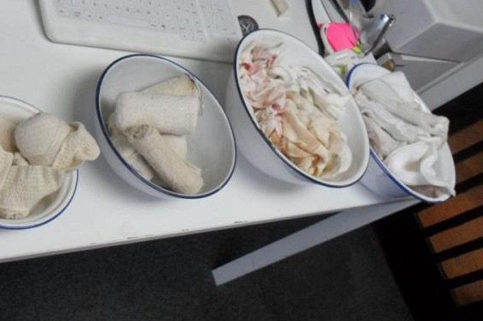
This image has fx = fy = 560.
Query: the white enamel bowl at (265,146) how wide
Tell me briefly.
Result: Close to 0.228 metres.
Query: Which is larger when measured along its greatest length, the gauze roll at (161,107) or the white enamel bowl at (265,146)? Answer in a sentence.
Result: The white enamel bowl comes out bigger.
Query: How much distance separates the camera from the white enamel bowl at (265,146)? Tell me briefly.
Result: 0.998 metres.
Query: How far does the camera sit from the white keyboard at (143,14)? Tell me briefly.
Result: Estimated at 1.103 metres.
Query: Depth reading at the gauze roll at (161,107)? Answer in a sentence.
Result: The camera is 0.927 metres from the gauze roll at (161,107).
